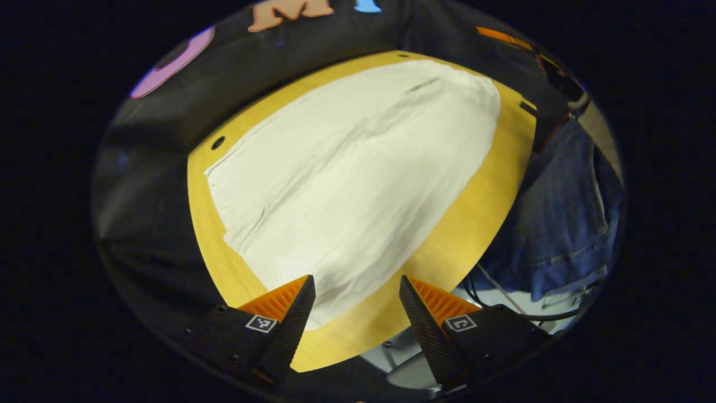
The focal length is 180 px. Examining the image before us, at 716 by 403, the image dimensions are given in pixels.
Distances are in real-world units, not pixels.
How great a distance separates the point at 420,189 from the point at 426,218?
0.136ft

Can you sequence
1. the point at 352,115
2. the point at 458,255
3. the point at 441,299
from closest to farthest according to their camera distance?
the point at 441,299 < the point at 458,255 < the point at 352,115

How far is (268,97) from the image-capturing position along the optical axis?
0.35 meters

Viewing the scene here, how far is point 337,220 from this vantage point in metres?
0.21

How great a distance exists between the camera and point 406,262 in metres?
0.19

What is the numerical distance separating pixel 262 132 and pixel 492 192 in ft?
1.33

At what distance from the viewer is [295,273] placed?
188mm

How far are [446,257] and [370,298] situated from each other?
103 millimetres

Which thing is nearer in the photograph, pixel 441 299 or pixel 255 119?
pixel 441 299

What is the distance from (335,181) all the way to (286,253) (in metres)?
0.12

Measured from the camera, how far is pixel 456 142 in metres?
0.23

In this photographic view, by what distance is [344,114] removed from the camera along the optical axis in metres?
0.27

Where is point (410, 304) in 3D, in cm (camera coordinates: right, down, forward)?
(3.8, 8.0, 10.5)

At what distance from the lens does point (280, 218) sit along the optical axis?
21.4cm

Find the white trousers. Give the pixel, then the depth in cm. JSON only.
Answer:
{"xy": [347, 173], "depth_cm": 22.7}

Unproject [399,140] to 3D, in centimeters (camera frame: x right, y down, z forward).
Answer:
(6.1, -10.7, 24.0)

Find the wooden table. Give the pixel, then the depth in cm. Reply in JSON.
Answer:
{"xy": [475, 224], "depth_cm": 19.4}

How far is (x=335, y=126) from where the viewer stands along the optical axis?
25.9 cm

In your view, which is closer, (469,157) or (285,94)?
(469,157)
